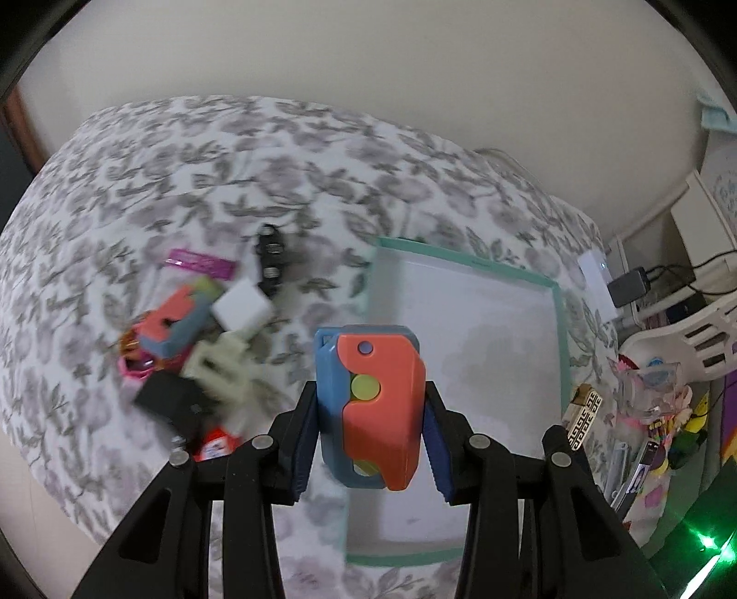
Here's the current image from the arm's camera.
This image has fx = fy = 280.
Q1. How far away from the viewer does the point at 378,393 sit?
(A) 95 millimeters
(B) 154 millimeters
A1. A

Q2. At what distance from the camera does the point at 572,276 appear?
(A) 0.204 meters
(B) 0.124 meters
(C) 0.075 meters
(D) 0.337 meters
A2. D

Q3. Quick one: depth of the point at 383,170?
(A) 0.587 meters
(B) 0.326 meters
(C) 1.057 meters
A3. B

